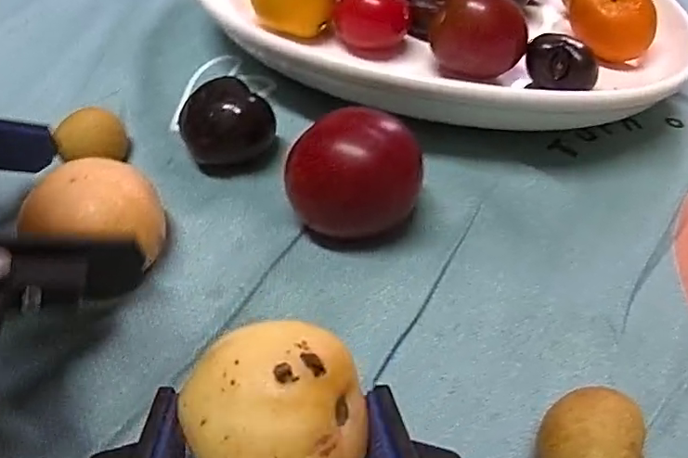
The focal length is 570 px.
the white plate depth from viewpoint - 0.171 meters
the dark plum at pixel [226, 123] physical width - 0.033 meters
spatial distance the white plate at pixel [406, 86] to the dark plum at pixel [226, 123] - 0.060 meters
